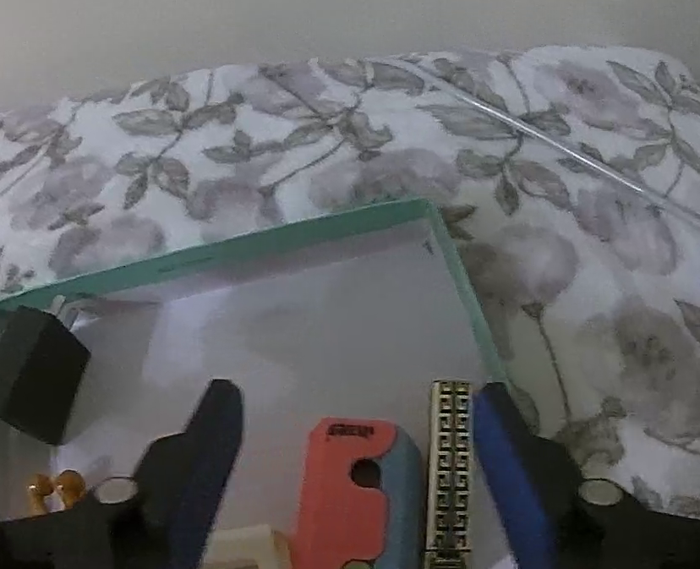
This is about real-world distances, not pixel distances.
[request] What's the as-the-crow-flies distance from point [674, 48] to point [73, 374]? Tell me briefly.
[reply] Around 48.1 centimeters, point to point.
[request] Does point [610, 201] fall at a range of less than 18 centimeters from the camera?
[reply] No
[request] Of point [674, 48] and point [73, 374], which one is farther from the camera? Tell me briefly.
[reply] Point [674, 48], it's more distant.
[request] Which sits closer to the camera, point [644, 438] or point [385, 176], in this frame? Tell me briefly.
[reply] The closer one is point [644, 438].
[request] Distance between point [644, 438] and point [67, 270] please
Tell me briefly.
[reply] Looks like 29.7 centimeters.
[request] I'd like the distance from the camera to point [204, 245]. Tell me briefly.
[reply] Roughly 22.4 centimeters.
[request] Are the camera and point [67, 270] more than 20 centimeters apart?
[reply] Yes
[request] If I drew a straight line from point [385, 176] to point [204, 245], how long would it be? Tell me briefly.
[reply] About 10.6 centimeters, straight-line.
